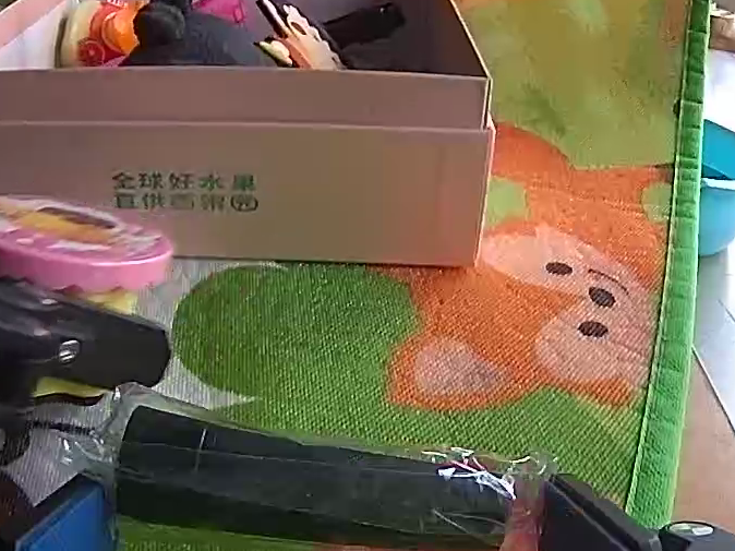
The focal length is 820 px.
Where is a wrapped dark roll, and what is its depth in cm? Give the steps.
Position in the image: (314, 484)
Edge pixels: (107, 455), (540, 515)
Apparent span = √((540 - 107)² + (515 - 455)²) = 437 px
Real span ≈ 7.1 cm
Depth = focal length · real span / apparent span = 820 · 7.1 / 437 = 13.3 cm
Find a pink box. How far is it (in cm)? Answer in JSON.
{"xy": [205, 168], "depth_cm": 25.9}
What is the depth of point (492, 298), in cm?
26.7
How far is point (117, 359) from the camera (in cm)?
15.5
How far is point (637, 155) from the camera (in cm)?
35.8
